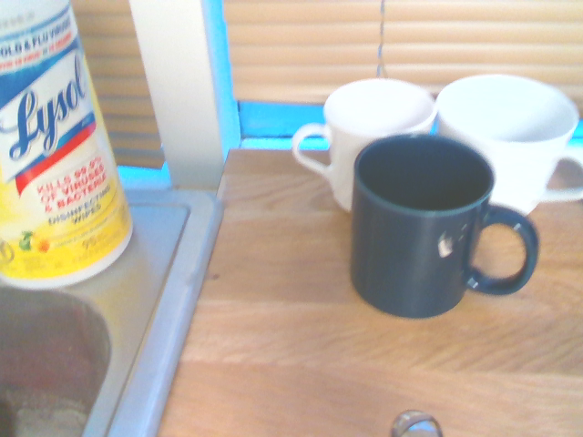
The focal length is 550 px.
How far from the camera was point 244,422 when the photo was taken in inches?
12.43

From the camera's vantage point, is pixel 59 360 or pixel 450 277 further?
pixel 59 360

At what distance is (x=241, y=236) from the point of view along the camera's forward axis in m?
0.436

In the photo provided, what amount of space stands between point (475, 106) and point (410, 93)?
0.217 feet

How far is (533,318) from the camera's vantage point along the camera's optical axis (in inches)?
14.49

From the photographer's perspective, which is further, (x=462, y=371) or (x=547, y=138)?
(x=547, y=138)

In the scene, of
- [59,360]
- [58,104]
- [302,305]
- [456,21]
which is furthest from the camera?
[456,21]

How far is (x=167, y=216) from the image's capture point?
1.472ft

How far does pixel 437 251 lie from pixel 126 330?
0.668 ft

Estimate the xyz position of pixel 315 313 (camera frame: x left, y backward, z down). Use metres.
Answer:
(-0.016, -0.374, 0.068)

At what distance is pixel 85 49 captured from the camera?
55.1 cm

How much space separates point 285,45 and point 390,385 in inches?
13.84

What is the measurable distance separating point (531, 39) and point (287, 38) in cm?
23.3

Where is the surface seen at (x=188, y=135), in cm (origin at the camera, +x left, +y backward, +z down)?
(11.0, -58.6, -8.3)

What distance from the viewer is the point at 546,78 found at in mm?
556

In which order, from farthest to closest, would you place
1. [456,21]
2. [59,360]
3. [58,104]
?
[456,21]
[59,360]
[58,104]

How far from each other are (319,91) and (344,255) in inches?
8.89

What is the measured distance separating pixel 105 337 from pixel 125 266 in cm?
5.7

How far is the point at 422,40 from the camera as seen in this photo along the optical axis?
537mm

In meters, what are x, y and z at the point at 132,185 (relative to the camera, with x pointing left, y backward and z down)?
(0.182, -0.634, -0.032)

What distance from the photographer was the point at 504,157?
39.1 centimetres

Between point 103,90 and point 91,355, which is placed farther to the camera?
point 103,90

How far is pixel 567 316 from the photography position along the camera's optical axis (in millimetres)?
369
